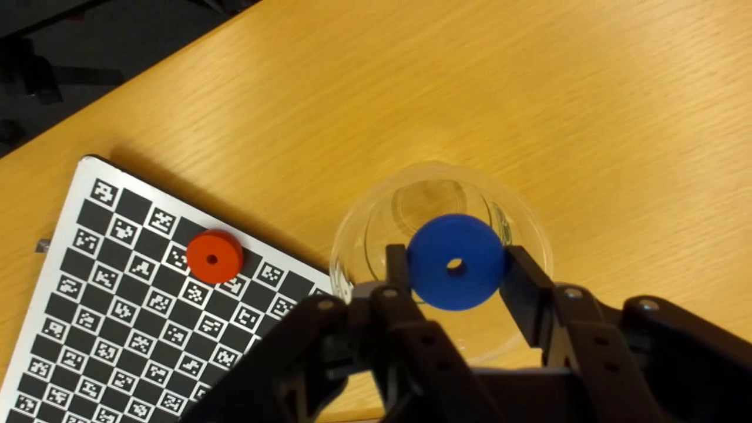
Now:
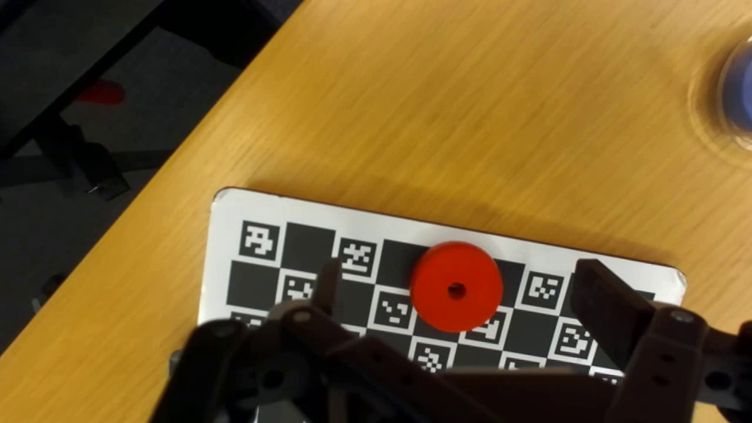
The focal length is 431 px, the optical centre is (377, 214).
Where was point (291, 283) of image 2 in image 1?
[119, 223]
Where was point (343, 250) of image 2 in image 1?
[155, 214]
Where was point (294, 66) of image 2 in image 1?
[157, 92]
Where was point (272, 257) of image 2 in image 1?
[110, 204]
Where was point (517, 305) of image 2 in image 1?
[253, 278]
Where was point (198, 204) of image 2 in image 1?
[75, 156]
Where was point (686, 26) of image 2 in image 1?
[391, 154]
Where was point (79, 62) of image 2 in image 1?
[30, 16]
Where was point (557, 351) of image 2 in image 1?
[272, 311]
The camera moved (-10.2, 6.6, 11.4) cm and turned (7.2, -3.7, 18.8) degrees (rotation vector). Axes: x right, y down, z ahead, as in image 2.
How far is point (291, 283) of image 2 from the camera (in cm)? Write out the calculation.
Same point in image 1: (119, 223)
Lens distortion: small
With the camera's turn undone = (119, 223) rotated by (-7.2, 3.7, -18.8) degrees = (175, 353)
Disparity in x = 175 − 291 = -116 px
Pixels from centre = 175 − 377 = -202 px
Depth = (focal length × move right − pixels from centre × move ahead) / disparity = (431 × (-10.2) − (-202) × 11.4) / (-116) = (-4396.2 − (-2302.8)) / (-116) = -2093.4 / (-116) = 18.0 cm
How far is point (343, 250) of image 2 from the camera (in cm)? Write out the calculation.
Same point in image 1: (155, 214)
Lens distortion: small
With the camera's turn undone = (155, 214) rotated by (-7.2, 3.7, -18.8) degrees = (205, 333)
Disparity in x = 205 − 343 = -138 px
Pixels from centre = 205 − 377 = -172 px
Depth = (focal length × move right − pixels from centre × move ahead) / disparity = (431 × (-10.2) − (-172) × 11.4) / (-138) = (-4396.2 − (-1960.8)) / (-138) = -2435.4 / (-138) = 17.6 cm
